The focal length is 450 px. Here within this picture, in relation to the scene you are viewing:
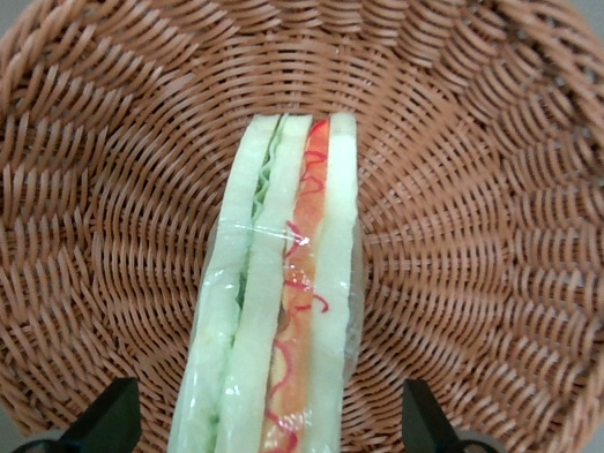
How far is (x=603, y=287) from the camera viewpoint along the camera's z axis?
0.180 m

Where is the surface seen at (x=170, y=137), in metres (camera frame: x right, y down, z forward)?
(-0.064, -0.043, 0.221)

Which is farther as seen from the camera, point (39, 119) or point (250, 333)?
point (39, 119)

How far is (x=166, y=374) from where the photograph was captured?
0.793 ft

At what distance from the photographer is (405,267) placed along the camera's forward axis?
21.9cm

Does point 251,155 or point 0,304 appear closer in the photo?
point 251,155

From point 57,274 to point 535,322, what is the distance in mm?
235

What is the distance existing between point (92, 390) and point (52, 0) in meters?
0.179

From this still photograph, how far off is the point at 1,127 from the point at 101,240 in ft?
0.227

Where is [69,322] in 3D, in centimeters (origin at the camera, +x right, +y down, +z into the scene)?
(-11.9, 4.9, 22.8)

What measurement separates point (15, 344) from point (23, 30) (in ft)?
0.446

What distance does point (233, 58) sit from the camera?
0.213m

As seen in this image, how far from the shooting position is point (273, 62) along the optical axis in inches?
8.29

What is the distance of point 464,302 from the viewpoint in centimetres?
22.3

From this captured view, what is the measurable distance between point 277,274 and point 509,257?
0.131 m

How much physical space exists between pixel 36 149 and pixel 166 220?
64mm

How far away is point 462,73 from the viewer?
0.195 metres

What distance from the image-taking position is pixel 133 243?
0.229m

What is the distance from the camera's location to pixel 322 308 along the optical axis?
14.5cm

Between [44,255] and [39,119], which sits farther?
[44,255]

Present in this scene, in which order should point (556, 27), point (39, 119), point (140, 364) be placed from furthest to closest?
point (140, 364) > point (39, 119) > point (556, 27)

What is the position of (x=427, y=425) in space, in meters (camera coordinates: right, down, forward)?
(0.033, 0.052, 0.115)

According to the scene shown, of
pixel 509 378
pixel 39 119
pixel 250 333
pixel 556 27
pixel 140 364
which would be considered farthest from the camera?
pixel 140 364
